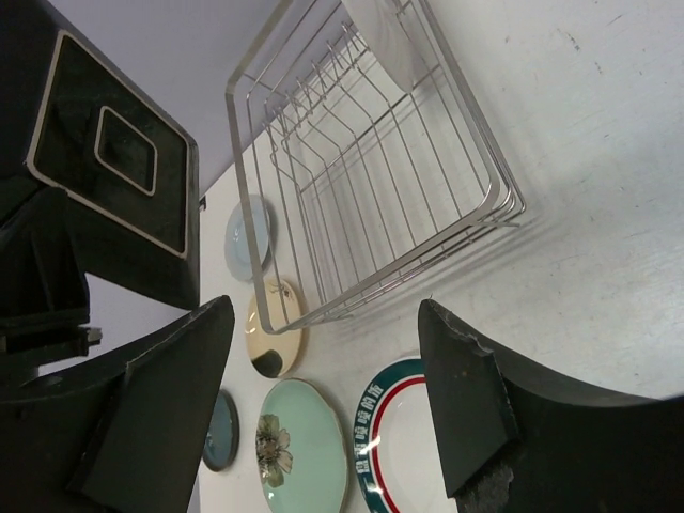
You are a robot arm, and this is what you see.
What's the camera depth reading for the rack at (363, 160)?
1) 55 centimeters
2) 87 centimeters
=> 1
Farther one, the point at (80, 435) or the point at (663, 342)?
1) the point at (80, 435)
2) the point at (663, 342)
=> 2
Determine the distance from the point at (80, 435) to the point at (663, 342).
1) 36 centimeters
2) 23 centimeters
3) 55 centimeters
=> 1
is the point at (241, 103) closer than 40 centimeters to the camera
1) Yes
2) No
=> 2
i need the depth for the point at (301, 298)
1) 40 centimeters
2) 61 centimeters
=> 2
